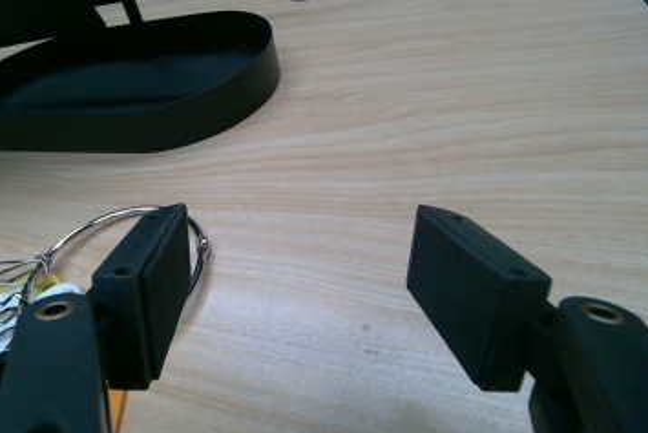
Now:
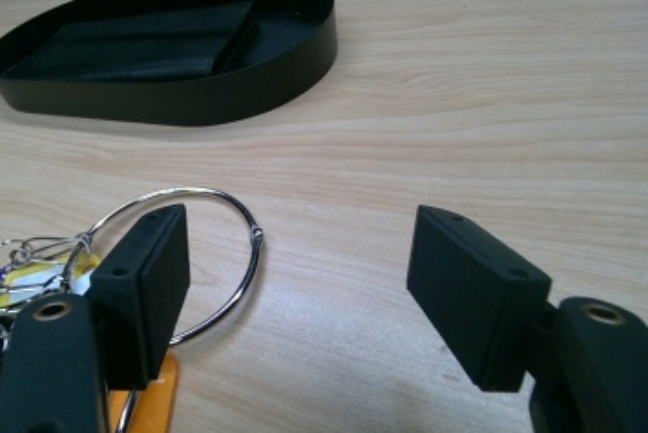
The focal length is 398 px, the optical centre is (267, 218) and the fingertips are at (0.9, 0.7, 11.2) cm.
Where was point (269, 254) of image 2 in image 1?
[214, 260]
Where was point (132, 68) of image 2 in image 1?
[91, 103]
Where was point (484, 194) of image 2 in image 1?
[404, 193]
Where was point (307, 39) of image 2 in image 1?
[252, 64]
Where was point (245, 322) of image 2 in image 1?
[192, 321]
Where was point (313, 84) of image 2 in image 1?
[258, 108]
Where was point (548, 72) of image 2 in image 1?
[460, 85]
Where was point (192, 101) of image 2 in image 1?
[145, 128]
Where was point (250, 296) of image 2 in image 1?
[197, 298]
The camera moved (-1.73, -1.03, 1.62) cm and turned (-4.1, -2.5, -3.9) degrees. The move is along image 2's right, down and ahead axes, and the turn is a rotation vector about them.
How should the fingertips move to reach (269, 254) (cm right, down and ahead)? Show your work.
In image 1: (214, 260)
Lens distortion: small
Without the rotation = (214, 260) rotated by (4.1, 2.5, 3.9) degrees = (230, 228)
Shift in x = 230 − 269 = -39 px
Pixels from centre = 230 − 267 = -37 px
Depth = (focal length × move right − pixels from centre × move ahead) / shift = (398 × (-1.73) − (-37) × 1.62) / (-39) = (-688.54 − (-59.94)) / (-39) = -628.6 / (-39) = 16.1 cm
Right of the camera = (x − centre x) × depth / focal length = (269 − 267) × 16.1 / 398 = 0.1 cm
Down from the camera = (y − centre y) × depth / focal length = (254 − 218) × 16.1 / 398 = 1.5 cm
From the fingertips = (right, down, depth) − fingertips = (0.1, 1.5, 16.1) − (0.9, 0.7, 11.2) = (-0.8, 0.8, 4.9) cm
Between the fingers? no
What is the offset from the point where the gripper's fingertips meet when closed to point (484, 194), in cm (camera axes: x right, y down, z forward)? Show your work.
In image 1: (404, 193)
Lens distortion: small
Without the rotation = (404, 193) rotated by (4.1, 2.5, 3.9) degrees = (427, 174)
Shift in x = 427 − 484 = -57 px
Pixels from centre = 427 − 267 = 160 px
Depth = (focal length × move right − pixels from centre × move ahead) / shift = (398 × (-1.73) − 160 × 1.62) / (-57) = (-688.54 − 259.2) / (-57) = -947.74 / (-57) = 16.6 cm
Right of the camera = (x − centre x) × depth / focal length = (484 − 267) × 16.6 / 398 = 9.1 cm
Down from the camera = (y − centre y) × depth / focal length = (194 − 218) × 16.6 / 398 = -1.0 cm
From the fingertips = (right, down, depth) − fingertips = (9.1, -1.0, 16.6) − (0.9, 0.7, 11.2) = (8.2, -1.7, 5.4) cm
Between the fingers? no
